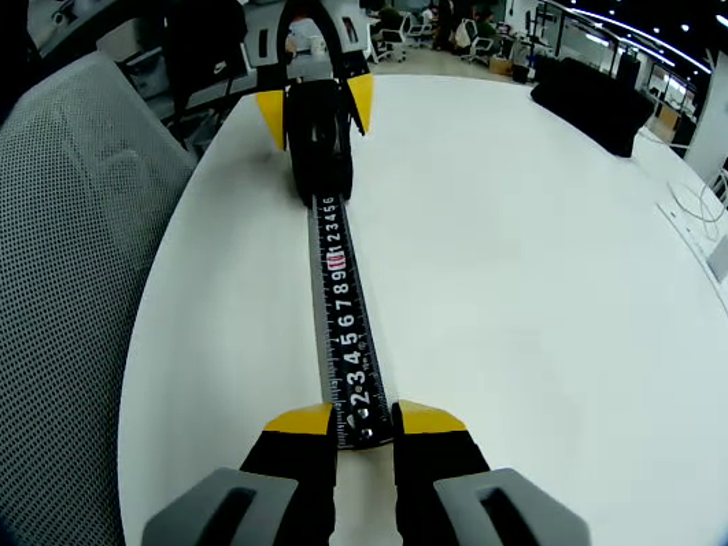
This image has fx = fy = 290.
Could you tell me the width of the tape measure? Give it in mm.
26
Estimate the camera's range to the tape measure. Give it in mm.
111
